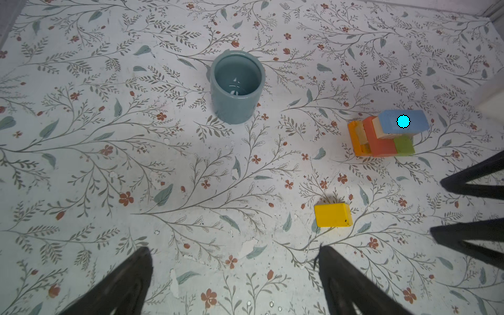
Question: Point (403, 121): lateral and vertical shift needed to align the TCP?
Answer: right by 23.7 cm and up by 1.7 cm

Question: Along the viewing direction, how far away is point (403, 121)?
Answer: 24.8 cm

